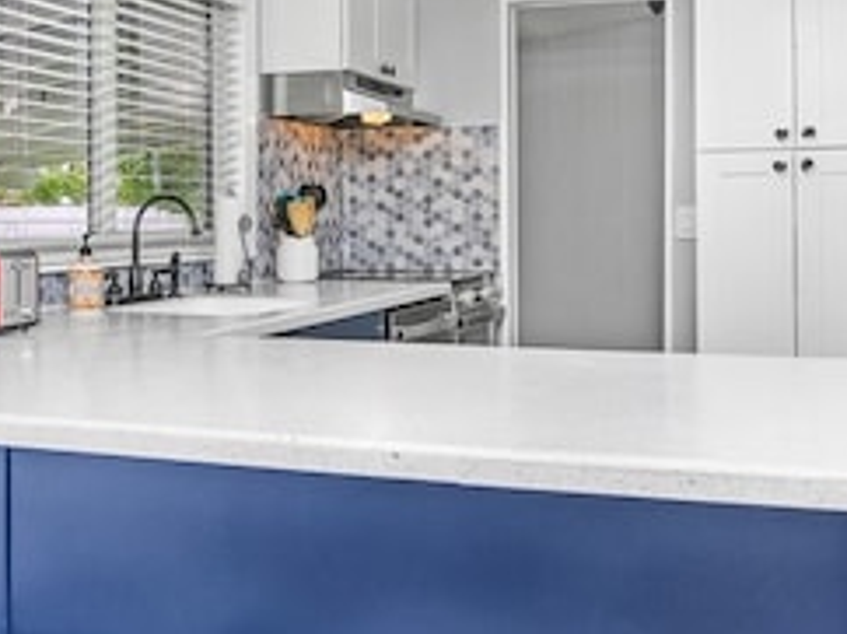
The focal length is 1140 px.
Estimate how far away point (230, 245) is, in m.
3.81
